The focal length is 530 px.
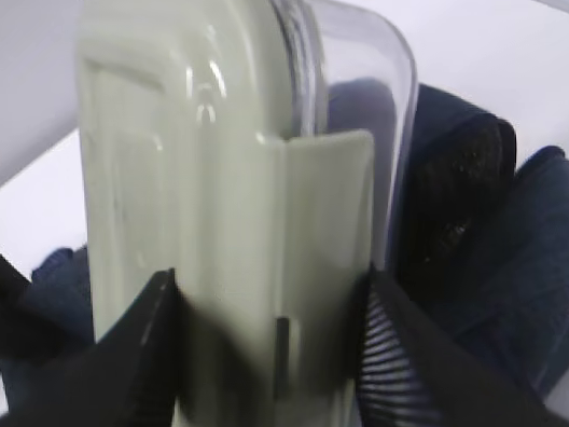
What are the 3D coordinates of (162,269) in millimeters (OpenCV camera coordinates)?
(-26, 12, 114)

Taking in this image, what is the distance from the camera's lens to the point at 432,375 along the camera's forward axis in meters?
0.079

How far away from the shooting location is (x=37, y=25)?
0.577 m

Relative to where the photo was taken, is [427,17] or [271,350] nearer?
[271,350]

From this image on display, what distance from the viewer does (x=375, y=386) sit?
9.8 cm

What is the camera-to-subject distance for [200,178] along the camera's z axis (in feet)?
0.316

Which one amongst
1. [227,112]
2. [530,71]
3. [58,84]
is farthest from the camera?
[58,84]

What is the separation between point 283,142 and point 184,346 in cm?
4.7

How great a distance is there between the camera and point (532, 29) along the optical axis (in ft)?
1.555

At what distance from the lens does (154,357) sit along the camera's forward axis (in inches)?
3.39

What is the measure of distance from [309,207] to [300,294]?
0.016 metres

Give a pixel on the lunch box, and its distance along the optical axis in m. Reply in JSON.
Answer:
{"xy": [219, 204], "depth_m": 0.095}

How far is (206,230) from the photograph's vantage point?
0.321 ft

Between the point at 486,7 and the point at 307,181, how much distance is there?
50.5cm

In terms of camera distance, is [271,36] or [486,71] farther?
[486,71]

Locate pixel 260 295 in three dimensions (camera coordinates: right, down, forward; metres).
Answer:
(-0.004, 0.015, 0.095)

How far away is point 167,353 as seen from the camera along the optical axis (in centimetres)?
9.5

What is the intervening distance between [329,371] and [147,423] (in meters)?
0.040
